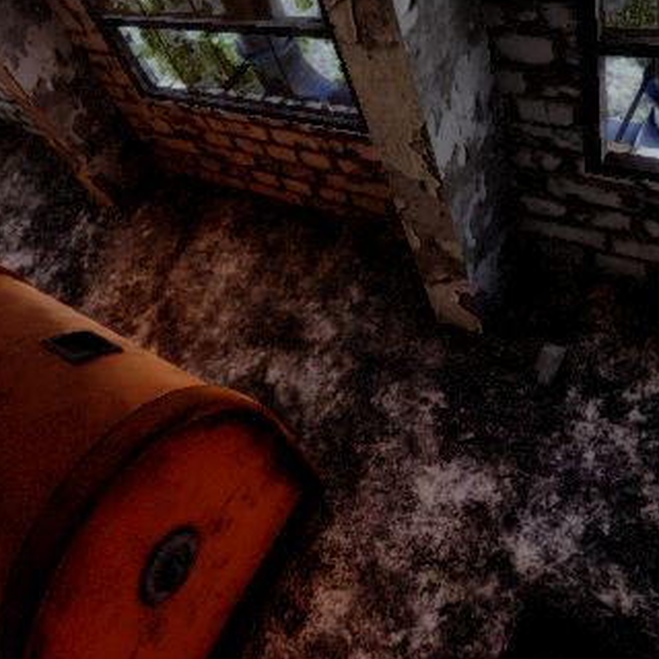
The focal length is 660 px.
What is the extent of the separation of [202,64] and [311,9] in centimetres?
196

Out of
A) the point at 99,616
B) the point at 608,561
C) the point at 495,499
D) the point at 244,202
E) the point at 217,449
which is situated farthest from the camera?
the point at 244,202

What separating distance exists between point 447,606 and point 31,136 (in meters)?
8.60

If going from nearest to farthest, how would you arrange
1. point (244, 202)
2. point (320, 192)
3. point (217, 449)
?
1. point (217, 449)
2. point (320, 192)
3. point (244, 202)

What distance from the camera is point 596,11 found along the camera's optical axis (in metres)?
3.49

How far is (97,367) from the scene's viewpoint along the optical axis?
4109 millimetres

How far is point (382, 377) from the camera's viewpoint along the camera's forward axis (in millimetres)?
5690

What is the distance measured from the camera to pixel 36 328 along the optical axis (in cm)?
446

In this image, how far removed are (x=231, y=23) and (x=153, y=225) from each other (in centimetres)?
317

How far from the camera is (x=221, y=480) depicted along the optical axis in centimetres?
437

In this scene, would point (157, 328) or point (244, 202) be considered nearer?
point (157, 328)

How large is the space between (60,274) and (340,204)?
3611 millimetres

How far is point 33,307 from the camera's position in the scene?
4780 millimetres

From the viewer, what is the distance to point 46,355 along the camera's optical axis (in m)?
4.18

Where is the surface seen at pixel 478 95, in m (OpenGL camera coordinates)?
(0.90, 1.45, -4.06)

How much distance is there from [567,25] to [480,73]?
54 cm

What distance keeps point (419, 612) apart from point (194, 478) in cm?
180

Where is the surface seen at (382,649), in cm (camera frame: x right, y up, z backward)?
(28, -201, -485)

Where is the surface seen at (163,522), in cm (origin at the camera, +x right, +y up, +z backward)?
(-99, -109, -401)

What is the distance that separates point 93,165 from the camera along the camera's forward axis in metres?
7.16

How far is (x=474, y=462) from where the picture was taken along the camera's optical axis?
516 centimetres

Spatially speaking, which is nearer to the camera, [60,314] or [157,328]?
[60,314]

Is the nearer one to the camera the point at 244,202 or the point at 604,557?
the point at 604,557
